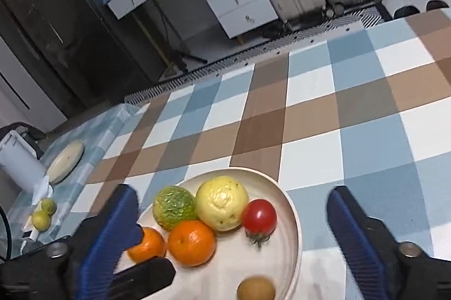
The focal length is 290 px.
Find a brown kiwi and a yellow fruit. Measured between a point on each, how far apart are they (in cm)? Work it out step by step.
Brown kiwi: pixel (256, 294), depth ~ 18.4 cm
Yellow fruit: pixel (222, 202), depth ~ 24.7 cm
Gap across the image ~ 6.0 cm
Depth gap = 24.7 - 18.4 = 6.3 cm
Total distance = sqrt(gap across the image**2 + depth gap**2) = sqrt(6.0**2 + 6.3**2) = 8.7 cm
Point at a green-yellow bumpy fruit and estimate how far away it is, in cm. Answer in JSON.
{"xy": [175, 207], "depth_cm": 27.5}
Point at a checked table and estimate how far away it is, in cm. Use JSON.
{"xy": [409, 111], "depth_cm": 26.3}
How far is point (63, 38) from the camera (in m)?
2.234
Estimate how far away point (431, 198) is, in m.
0.187
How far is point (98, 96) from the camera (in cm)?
268.6
